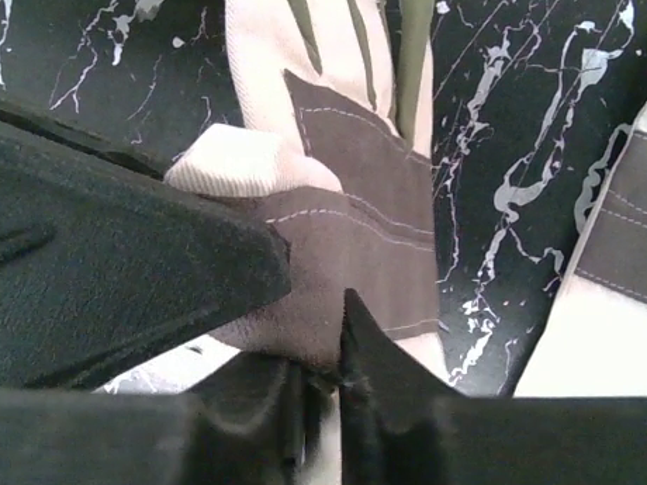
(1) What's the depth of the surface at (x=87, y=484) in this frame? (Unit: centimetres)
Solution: Looks like 3.1cm.
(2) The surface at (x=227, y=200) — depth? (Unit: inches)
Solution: 3.6in or so.
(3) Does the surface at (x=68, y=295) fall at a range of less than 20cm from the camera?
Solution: yes
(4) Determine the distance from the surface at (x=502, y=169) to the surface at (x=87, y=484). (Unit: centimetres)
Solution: Straight line: 26.9cm.
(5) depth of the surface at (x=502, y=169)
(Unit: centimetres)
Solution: 27.4cm, roughly.
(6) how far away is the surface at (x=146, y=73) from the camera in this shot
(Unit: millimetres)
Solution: The depth is 287mm.
